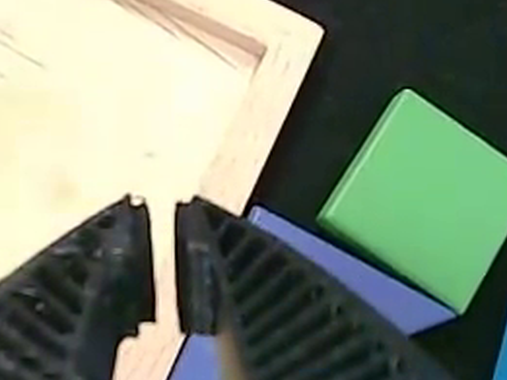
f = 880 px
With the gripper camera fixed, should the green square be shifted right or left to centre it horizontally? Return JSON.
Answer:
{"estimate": "left"}
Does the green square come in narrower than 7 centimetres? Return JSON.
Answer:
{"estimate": true}
